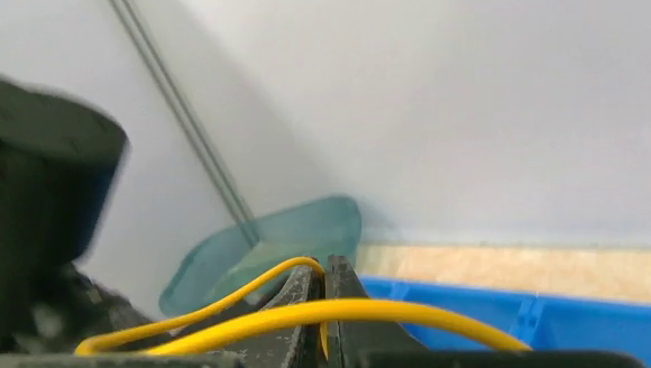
From the look of it, pixel (344,285) is 114 millimetres from the camera.
The front-to-back separation from pixel (170,304) back to pixel (276,250) is 177 millimetres.
The camera sees pixel (82,183) at a depth of 191 millimetres.
The camera is separated from pixel (396,221) by 874 millimetres.
